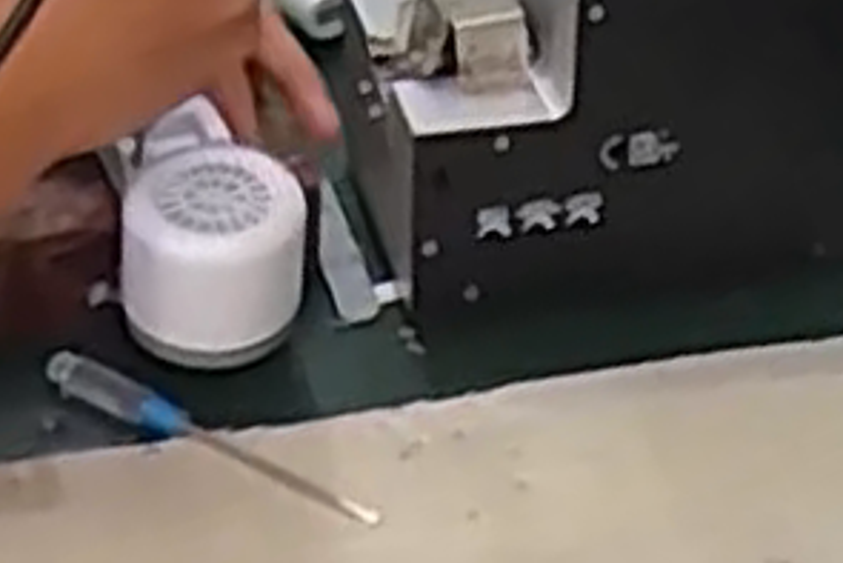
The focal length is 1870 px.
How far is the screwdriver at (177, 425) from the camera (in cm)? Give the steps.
Opposite edges: (45, 363), (372, 526)
True size across the view: about 11.7 cm
Size in the image = sqrt((372 - 45)^2 + (526 - 363)^2) = 365 px
Distance from the camera = focal length * true size / size in the image = 1870 * 11.7 / 365 = 59.9 cm
